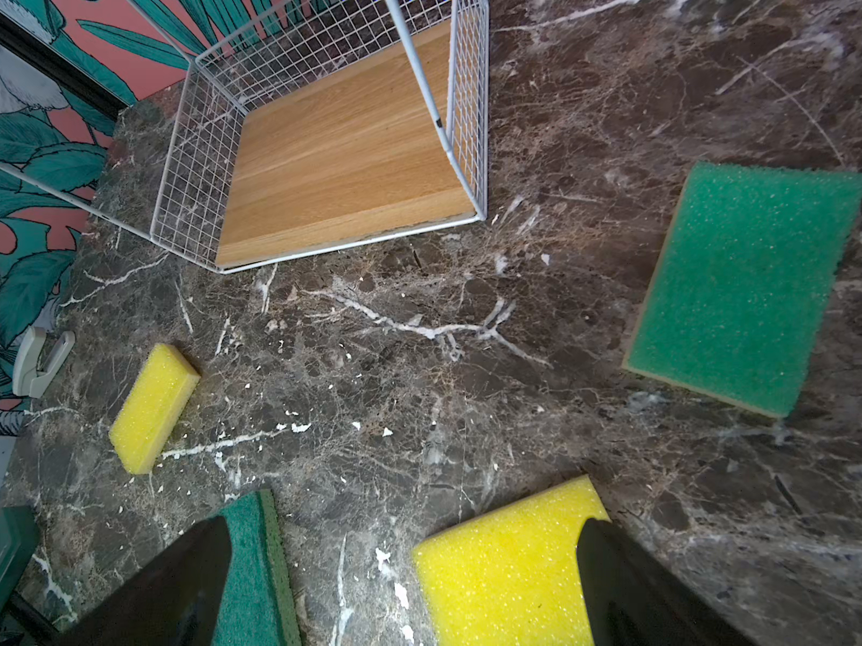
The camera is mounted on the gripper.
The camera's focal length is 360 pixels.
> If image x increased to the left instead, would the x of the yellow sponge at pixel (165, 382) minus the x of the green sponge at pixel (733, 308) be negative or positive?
positive
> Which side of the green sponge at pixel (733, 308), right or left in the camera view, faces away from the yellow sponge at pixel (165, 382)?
right
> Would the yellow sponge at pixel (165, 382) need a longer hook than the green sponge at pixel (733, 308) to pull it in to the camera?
yes
